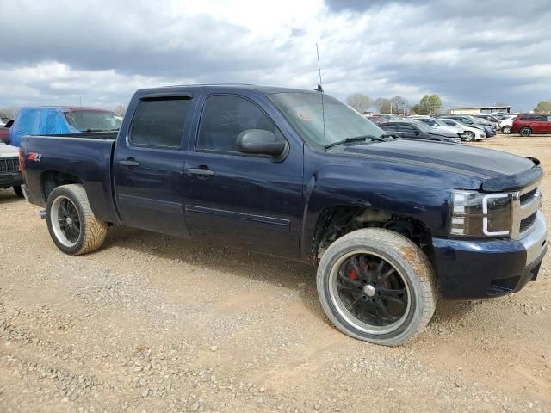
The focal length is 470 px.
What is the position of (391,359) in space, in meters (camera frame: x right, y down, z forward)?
(0.79, 1.04, 3.20)

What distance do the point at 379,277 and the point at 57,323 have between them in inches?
100

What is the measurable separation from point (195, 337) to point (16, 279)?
2356 millimetres

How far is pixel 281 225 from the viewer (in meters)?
3.68

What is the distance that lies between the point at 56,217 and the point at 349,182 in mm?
3808

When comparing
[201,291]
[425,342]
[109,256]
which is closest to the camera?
[425,342]

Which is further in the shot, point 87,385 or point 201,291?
point 201,291

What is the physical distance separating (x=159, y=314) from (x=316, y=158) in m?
1.83

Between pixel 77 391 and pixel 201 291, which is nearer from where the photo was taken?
pixel 77 391

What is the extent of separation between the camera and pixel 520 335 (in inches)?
137

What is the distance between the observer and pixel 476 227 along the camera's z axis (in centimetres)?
297

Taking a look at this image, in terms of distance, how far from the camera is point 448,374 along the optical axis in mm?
3008

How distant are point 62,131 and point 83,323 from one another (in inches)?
278

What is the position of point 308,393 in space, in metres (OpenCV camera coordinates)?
(0.20, 1.13, 2.82)

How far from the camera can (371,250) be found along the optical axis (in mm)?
3287

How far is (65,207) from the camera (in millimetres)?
5445

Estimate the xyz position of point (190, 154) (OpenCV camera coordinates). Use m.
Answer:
(-0.75, -0.46, 4.12)

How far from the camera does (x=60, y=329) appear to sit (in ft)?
11.8

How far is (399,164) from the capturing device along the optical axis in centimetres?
324

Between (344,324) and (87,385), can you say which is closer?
(87,385)

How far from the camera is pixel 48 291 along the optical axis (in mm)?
4383

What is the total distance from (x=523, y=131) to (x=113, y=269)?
33743 mm

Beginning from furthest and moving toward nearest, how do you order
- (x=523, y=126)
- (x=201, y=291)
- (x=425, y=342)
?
(x=523, y=126)
(x=201, y=291)
(x=425, y=342)
